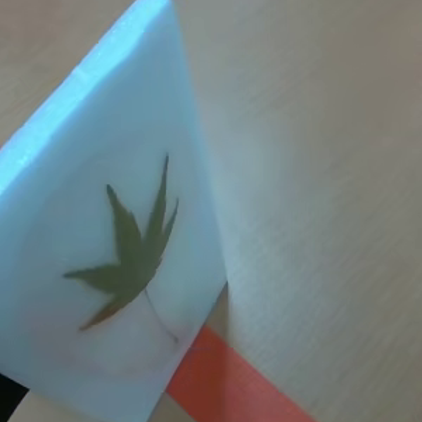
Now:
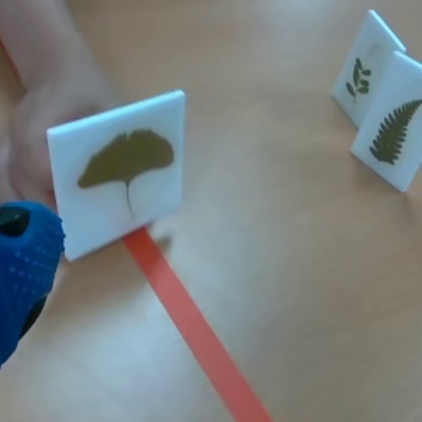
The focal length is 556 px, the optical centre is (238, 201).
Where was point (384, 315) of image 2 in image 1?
out of view
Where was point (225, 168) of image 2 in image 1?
[231, 45]
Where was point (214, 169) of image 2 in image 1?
[210, 55]
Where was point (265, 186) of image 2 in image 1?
[325, 54]
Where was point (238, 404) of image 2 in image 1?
out of view
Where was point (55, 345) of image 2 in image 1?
out of view
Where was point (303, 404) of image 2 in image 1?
out of view
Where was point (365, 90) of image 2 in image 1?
out of view
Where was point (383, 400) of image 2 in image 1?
out of view
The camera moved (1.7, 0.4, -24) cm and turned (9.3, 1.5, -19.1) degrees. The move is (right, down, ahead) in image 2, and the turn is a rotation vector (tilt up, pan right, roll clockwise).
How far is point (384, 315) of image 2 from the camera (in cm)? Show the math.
Match in image 1: out of view, so can't triangulate
Depth: about 39.8 cm
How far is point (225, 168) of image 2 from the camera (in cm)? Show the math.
Match in image 1: (231, 45)
Lens distortion: small
Without the rotation = (231, 45) rotated by (-9.3, -1.5, 19.1) degrees = (252, 141)
Shift in x = 252 - 225 = 27 px
Pixels from centre = 252 - 238 = 14 px
Depth = (focal length * move right - pixels from centre * move ahead) / shift = (556 * 1.7 - 14 * (-24)) / 27 = (945.2 - (-336)) / 27 = 1281.2 / 27 = 47.5 cm
